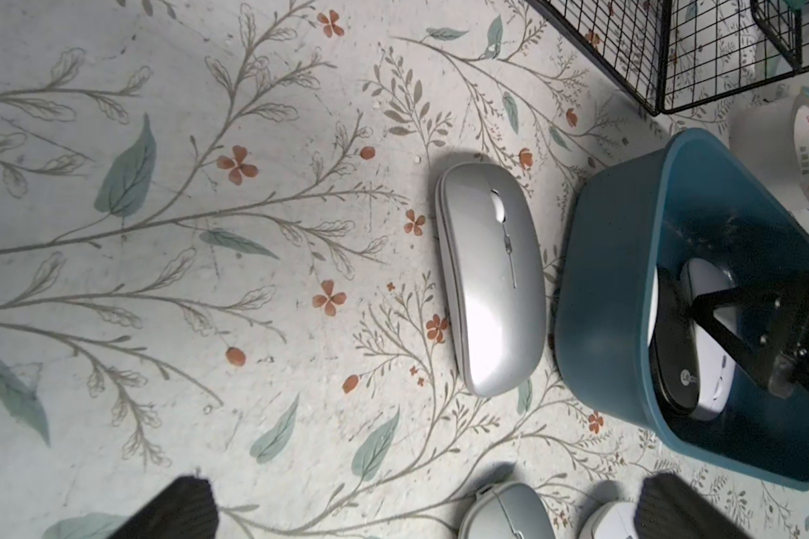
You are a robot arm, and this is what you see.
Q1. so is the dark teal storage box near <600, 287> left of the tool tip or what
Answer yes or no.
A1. No

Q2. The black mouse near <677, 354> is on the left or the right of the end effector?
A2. right

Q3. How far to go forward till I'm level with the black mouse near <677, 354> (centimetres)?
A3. 16.0

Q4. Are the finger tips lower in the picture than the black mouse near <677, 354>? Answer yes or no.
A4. Yes

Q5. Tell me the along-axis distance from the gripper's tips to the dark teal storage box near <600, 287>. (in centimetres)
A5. 13.9

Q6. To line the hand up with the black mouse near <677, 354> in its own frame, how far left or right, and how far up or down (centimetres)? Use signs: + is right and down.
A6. (16.2, 9.9)

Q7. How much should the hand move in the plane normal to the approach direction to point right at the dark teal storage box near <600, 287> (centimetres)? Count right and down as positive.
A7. (9.5, 3.9)

